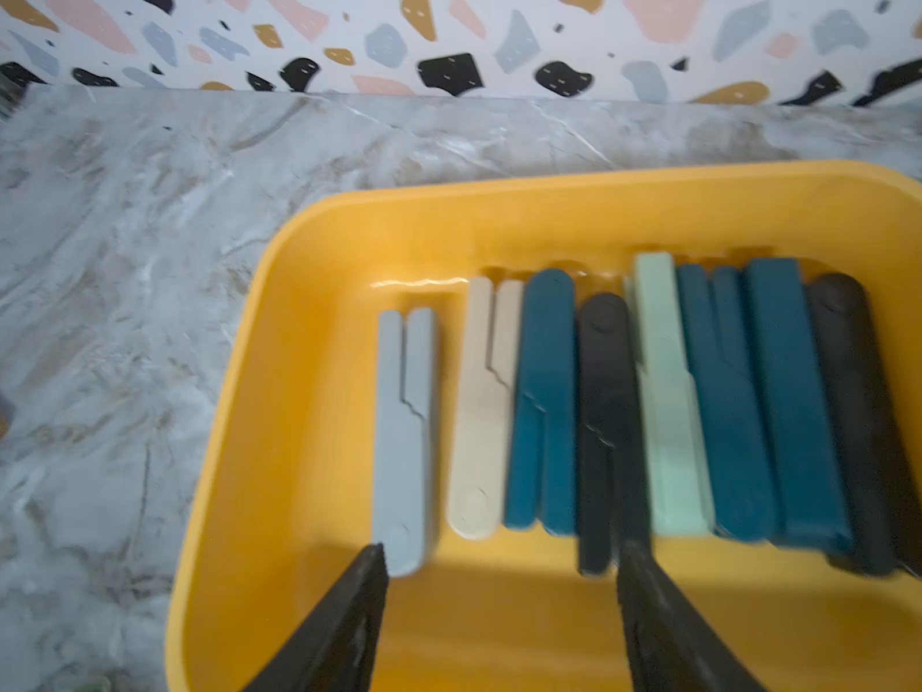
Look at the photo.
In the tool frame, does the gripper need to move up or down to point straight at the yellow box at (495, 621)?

down

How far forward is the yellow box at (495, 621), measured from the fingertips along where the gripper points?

2.4 in

